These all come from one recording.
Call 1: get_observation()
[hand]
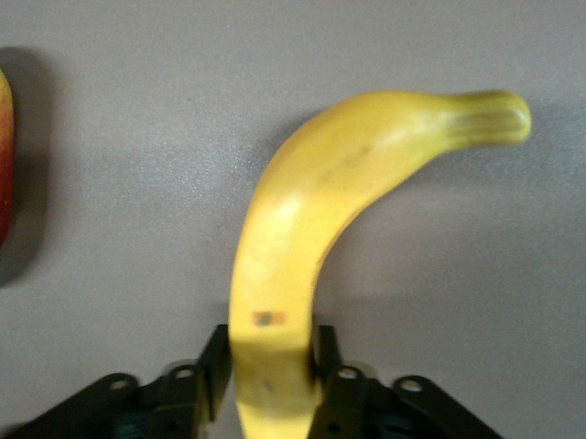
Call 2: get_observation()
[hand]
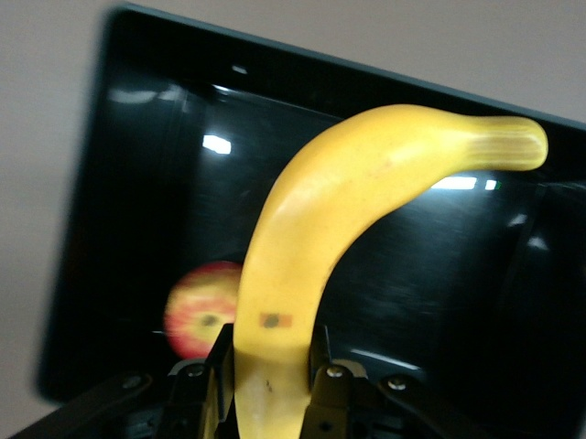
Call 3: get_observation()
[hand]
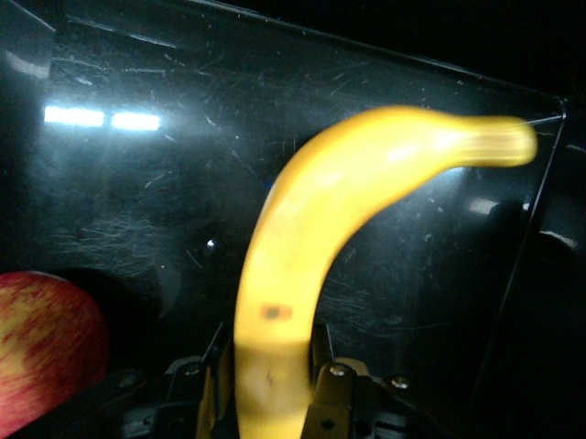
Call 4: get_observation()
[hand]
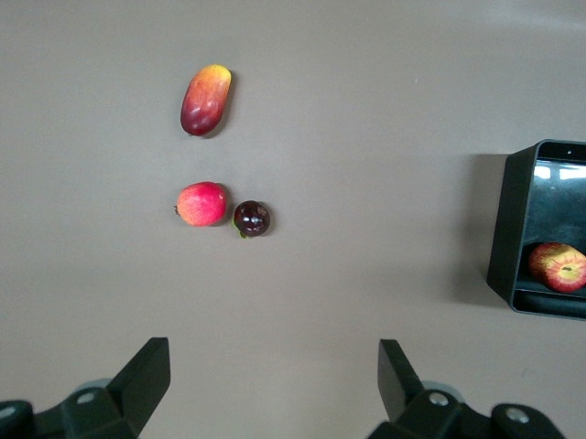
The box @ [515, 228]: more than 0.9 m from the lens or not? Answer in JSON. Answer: {"estimate": false}
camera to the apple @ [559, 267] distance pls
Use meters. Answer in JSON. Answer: {"estimate_m": 0.519}
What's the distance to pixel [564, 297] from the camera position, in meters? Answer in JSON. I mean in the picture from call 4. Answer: {"estimate_m": 0.584}
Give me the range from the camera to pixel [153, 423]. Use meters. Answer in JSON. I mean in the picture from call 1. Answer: {"estimate_m": 0.086}
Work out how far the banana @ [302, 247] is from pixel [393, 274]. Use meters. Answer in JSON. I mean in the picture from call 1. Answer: {"estimate_m": 0.054}
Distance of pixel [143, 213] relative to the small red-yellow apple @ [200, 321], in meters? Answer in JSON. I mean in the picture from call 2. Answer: {"estimate_m": 0.105}
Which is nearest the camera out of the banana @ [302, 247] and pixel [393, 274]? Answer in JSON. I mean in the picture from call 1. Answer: {"estimate": "banana @ [302, 247]"}
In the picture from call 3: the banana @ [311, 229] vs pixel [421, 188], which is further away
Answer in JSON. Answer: {"estimate": "pixel [421, 188]"}
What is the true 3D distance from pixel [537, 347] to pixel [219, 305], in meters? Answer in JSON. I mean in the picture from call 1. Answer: {"estimate_m": 0.147}
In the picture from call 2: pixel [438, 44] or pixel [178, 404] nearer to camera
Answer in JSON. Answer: {"estimate": "pixel [178, 404]"}
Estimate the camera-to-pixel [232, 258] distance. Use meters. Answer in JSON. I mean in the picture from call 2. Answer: {"estimate_m": 0.299}
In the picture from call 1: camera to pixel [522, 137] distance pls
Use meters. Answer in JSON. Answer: {"estimate_m": 0.127}
